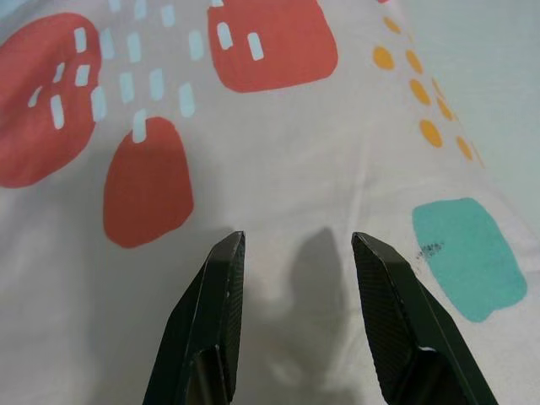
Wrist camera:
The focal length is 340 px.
Which is the more faraway one, the spot at (30, 25) or the spot at (495, 318)? Answer: the spot at (30, 25)
depth of the spot at (296, 92)
[cm] Answer: 17.0 cm
How much distance separates the camera from the spot at (521, 231)? [cm] Answer: 16.7 cm
How far away does the spot at (51, 195) sit from the point where this was shot? [cm] Answer: 16.1 cm
What's the z-distance of the spot at (289, 238) from the camera? [cm] Answer: 14.4 cm
How far from the camera would you say the spot at (21, 190) is? [cm] Answer: 16.4 cm
Estimate the true distance between the spot at (521, 231) and the spot at (296, 92). [cm] Answer: 13.1 cm
What's the length of the vector from the spot at (495, 318) to the spot at (51, 195)? [cm] Answer: 20.6 cm
